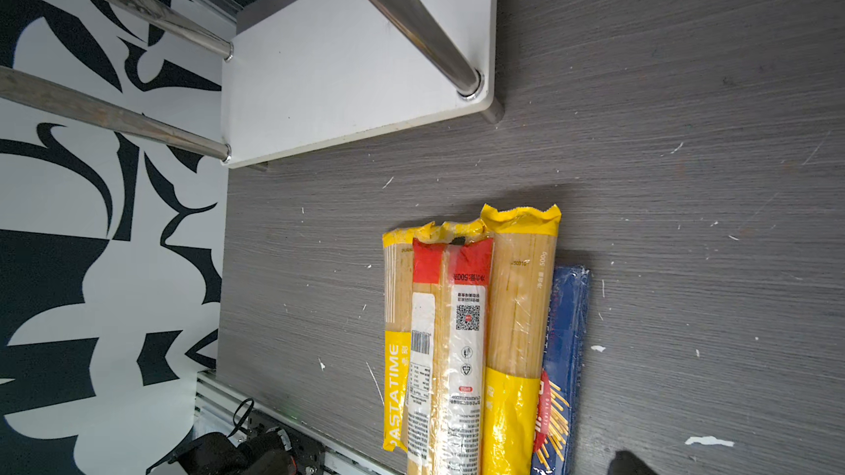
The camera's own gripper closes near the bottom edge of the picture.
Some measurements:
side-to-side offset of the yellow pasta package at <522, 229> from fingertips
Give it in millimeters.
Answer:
right by 61 mm
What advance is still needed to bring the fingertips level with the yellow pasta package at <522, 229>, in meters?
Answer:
about 0.247 m
